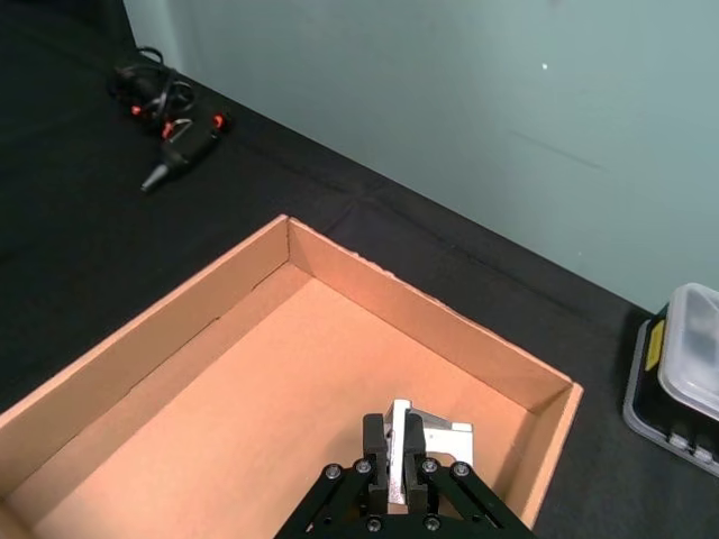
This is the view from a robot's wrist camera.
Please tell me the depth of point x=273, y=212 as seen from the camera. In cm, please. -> 35.0 centimeters.
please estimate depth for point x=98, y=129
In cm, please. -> 39.9 centimeters.
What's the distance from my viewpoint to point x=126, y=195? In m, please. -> 0.344 meters.
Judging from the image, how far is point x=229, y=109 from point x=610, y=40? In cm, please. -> 40.5 centimeters.
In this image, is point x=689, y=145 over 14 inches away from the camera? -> Yes.
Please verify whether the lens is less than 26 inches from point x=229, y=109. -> Yes.
